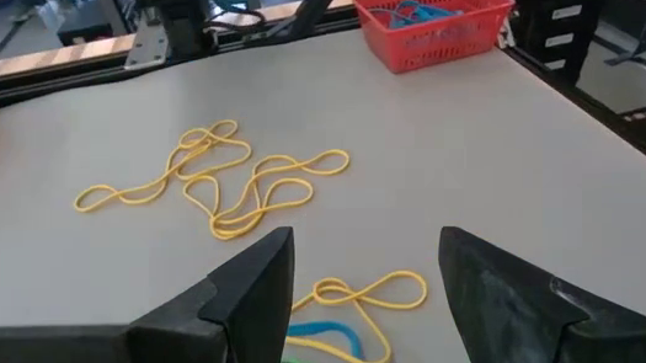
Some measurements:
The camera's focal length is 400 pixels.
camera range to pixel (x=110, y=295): 27.1 centimeters.
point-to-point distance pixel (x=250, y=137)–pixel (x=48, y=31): 367.8 centimeters.
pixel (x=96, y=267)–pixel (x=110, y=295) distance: 3.2 centimeters.
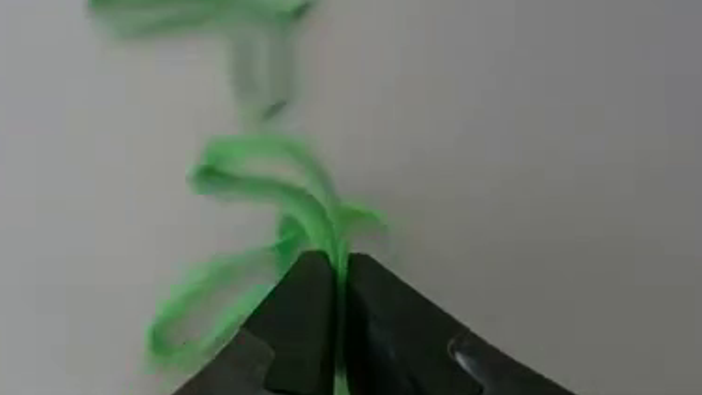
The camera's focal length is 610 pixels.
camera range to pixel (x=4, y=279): 17.0 centimeters.
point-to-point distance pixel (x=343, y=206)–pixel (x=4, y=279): 10.3 centimeters.
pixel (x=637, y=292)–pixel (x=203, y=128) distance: 13.5 centimeters.
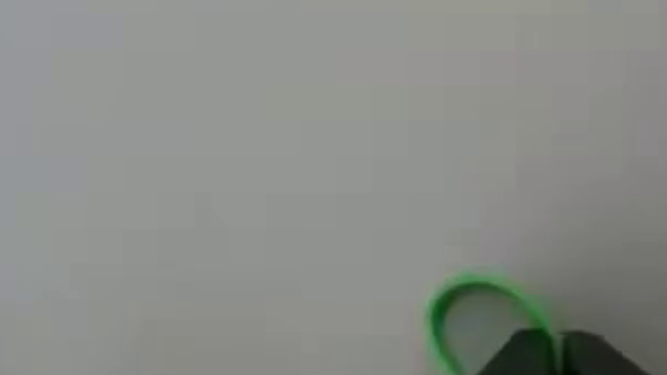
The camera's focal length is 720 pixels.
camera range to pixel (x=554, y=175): 10.3 centimeters.
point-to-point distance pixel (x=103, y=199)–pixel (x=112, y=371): 2.6 centimeters.
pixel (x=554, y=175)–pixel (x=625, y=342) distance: 2.7 centimeters.
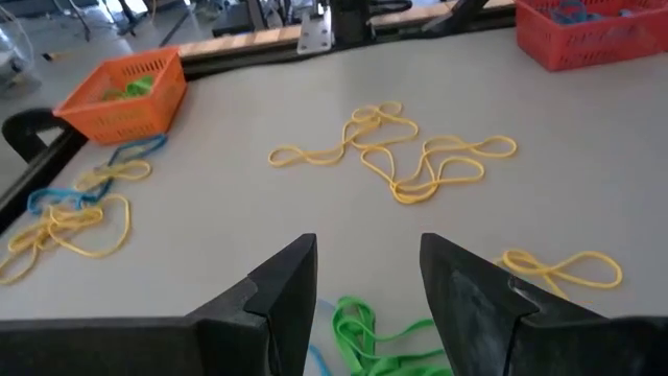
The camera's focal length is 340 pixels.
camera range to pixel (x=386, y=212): 27.7 centimeters.
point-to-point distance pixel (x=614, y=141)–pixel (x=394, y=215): 21.2 centimeters.
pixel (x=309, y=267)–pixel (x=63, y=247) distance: 32.2 centimeters.
